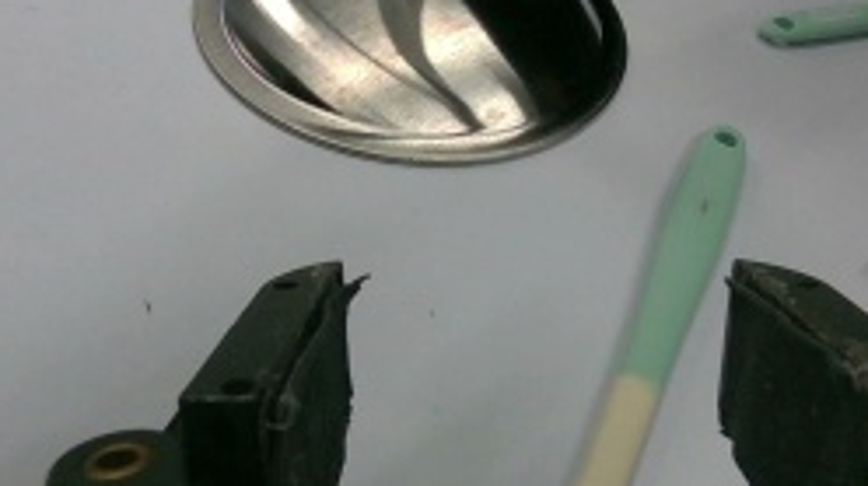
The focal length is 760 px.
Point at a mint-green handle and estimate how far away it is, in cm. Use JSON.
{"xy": [705, 190], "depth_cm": 22.3}
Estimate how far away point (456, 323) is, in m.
0.184
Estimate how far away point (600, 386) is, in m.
0.180
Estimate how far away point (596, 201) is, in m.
0.218
